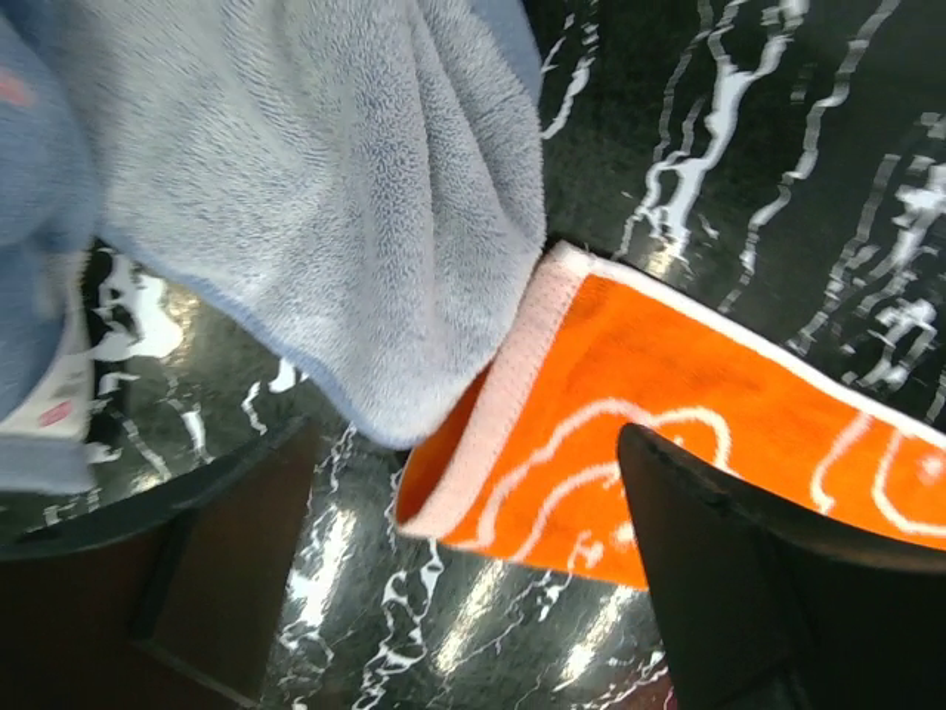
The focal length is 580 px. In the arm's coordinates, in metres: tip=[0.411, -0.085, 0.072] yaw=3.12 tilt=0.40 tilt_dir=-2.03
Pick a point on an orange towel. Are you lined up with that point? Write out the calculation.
Orange towel: at (606, 351)
Spot straight below the gripper: (446, 357)
Offset right in the image ≈ 0.062 m
Offset up in the image ≈ -0.012 m
Image right, in the arm's axes = (cos(yaw), sin(yaw)) = (cos(3.12), sin(3.12)) = (-1.000, 0.022)
Image up, in the arm's axes = (-sin(yaw), cos(yaw)) = (-0.022, -1.000)
Move = offset right · image right + offset up · image up = 0.062 · (-1.000, 0.022) + (-0.012) · (-0.022, -1.000) = (-0.062, 0.013) m
New position = tip + move = (0.411, -0.085) + (-0.062, 0.013) = (0.349, -0.072) m
Distance to move = √((-0.062)² + 0.013²) = 0.063 m
Lined up (within 0.02 m)? 0.063 ≥ 0.02, so no
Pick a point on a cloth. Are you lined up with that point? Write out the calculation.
Cloth: at (48, 178)
Spot straight below the gripper: (446, 357)
Offset right in the image ≈ -0.099 m
Offset up in the image ≈ 0.058 m
Image right, in the arm's axes = (cos(yaw), sin(yaw)) = (cos(3.12), sin(3.12)) = (-1.000, 0.022)
Image up, in the arm's axes = (-sin(yaw), cos(yaw)) = (-0.022, -1.000)
Move = offset right · image right + offset up · image up = -0.099 · (-1.000, 0.022) + 0.058 · (-0.022, -1.000) = (0.098, -0.060) m
New position = tip + move = (0.411, -0.085) + (0.098, -0.060) = (0.509, -0.145) m
Distance to move = √(0.098² + (-0.060)²) = 0.115 m
Lined up (within 0.02 m)? 0.115 ≥ 0.02, so no
